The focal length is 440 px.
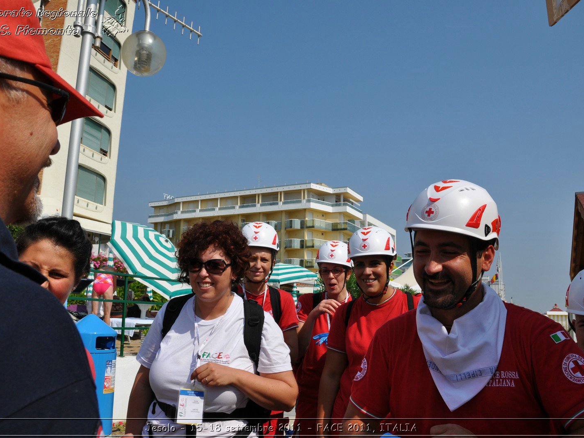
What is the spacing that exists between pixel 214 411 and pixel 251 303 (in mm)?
824

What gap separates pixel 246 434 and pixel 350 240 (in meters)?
2.97

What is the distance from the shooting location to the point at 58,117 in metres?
1.38

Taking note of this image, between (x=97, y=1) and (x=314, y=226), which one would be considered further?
(x=314, y=226)

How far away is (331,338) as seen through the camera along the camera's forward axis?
13.8ft

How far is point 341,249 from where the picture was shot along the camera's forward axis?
247 inches

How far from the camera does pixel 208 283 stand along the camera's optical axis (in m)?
3.32

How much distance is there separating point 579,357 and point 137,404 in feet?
8.76

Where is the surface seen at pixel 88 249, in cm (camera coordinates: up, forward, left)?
(-22, 315, 148)

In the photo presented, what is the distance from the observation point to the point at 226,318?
3.27 m

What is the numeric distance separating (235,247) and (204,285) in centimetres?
44

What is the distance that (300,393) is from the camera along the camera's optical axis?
4800 mm

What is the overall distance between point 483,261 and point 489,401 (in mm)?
865

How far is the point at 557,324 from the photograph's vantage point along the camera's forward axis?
85.3 inches

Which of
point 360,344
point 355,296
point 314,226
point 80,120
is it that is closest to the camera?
point 360,344

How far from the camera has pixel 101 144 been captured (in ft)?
91.4

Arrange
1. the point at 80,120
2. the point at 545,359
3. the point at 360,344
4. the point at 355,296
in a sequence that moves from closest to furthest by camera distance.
the point at 545,359 < the point at 360,344 < the point at 80,120 < the point at 355,296

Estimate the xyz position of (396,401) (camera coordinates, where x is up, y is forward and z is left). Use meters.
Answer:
(-1.01, 2.42, -0.58)

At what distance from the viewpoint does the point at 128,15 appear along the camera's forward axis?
58.7ft

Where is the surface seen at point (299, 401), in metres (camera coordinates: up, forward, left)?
(-2.01, 4.80, -0.08)

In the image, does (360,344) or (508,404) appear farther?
(360,344)

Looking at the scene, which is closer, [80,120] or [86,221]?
[80,120]

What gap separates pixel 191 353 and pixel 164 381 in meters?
0.25
